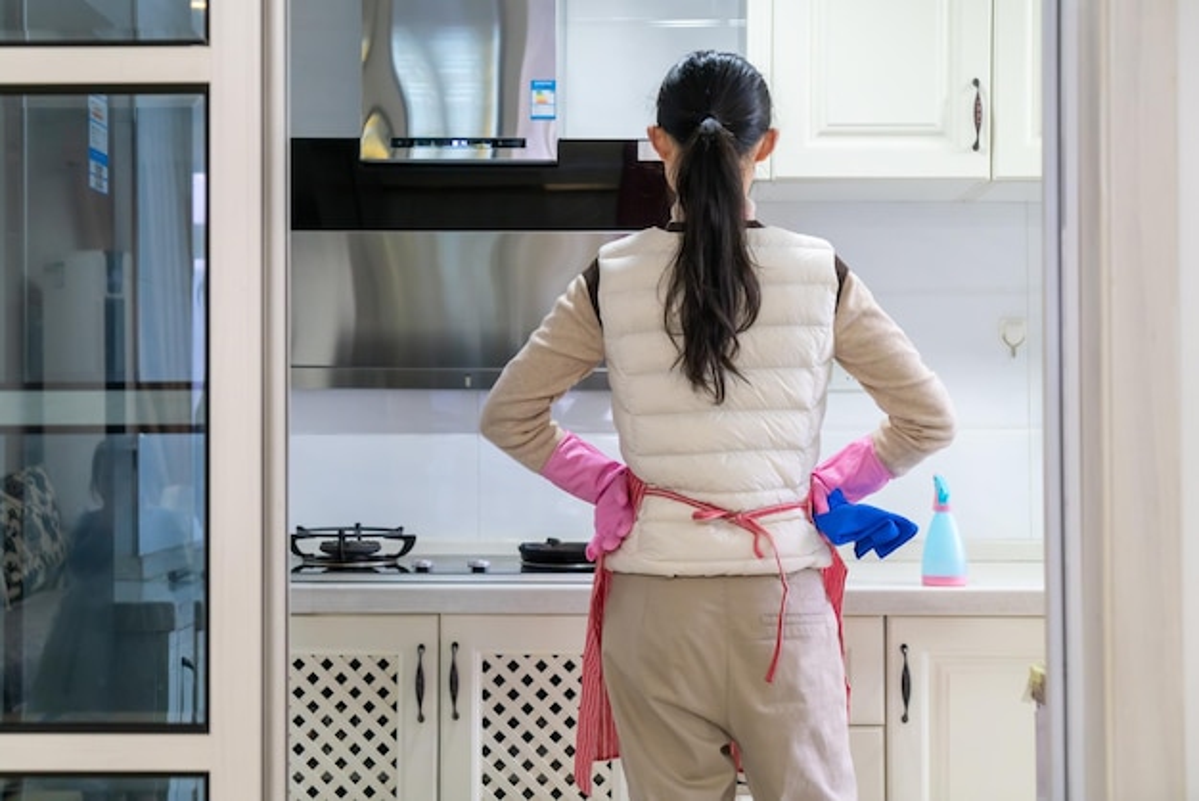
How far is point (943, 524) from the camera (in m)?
2.658
